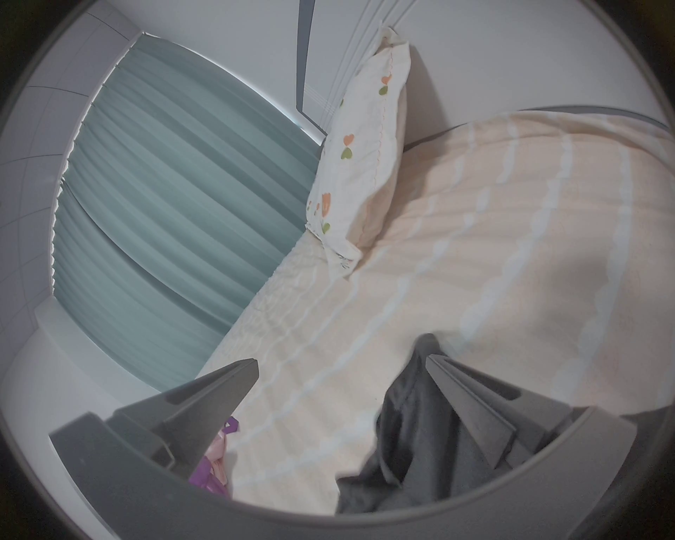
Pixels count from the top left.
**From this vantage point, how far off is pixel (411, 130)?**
Approximately 35.0 cm

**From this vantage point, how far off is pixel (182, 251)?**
Approximately 107.9 cm

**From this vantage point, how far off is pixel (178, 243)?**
Approximately 105.3 cm

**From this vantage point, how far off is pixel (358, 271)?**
Approximately 26.8 cm

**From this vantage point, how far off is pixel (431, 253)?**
Approximately 18.3 cm

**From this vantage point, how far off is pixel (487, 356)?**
Approximately 9.1 cm

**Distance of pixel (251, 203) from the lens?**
Approximately 110.5 cm

